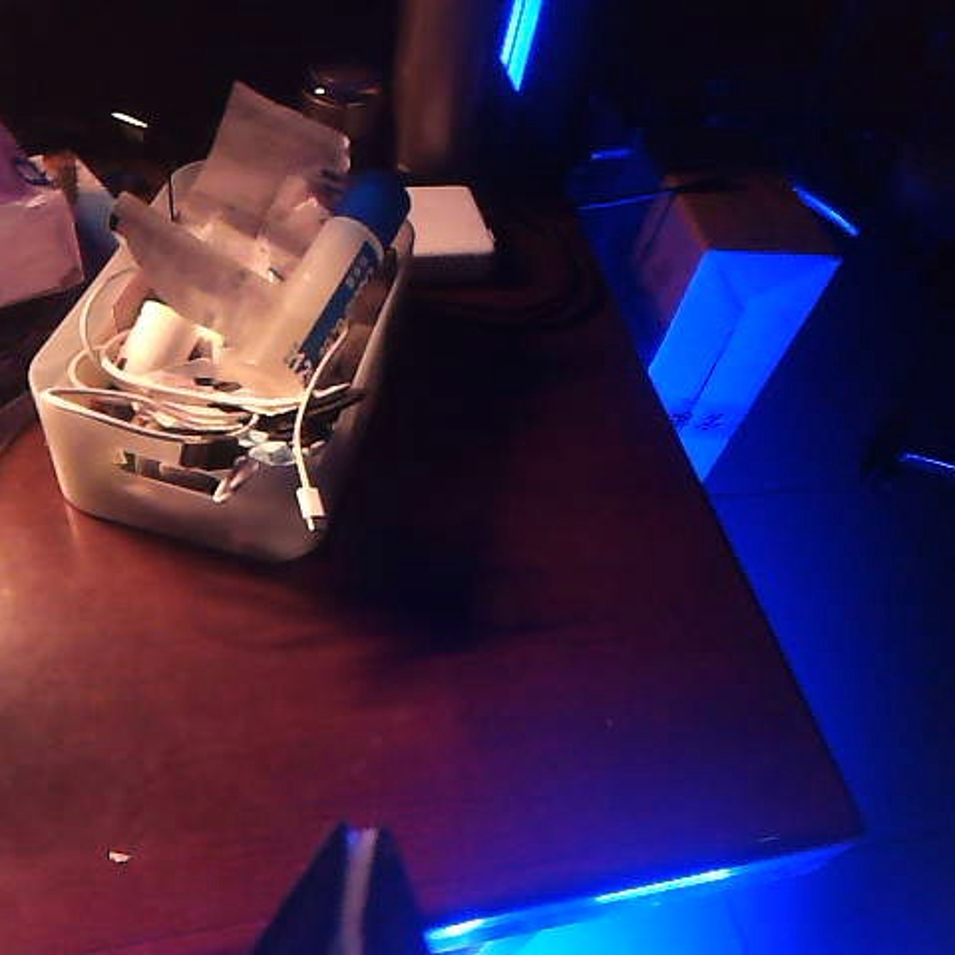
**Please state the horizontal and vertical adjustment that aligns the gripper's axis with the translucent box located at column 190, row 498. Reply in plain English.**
Aligning the claw with the translucent box located at column 190, row 498 in the tool frame takes 123 millimetres to the left and 149 millimetres down.

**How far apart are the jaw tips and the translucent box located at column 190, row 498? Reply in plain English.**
It's 381 millimetres.

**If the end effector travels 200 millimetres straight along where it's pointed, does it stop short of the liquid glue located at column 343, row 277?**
Yes

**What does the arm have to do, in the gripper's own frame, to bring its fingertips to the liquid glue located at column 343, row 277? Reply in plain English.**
The TCP reaches the liquid glue located at column 343, row 277 after a tool-frame translation of 53 millimetres to the left, 66 millimetres down and 431 millimetres forward.

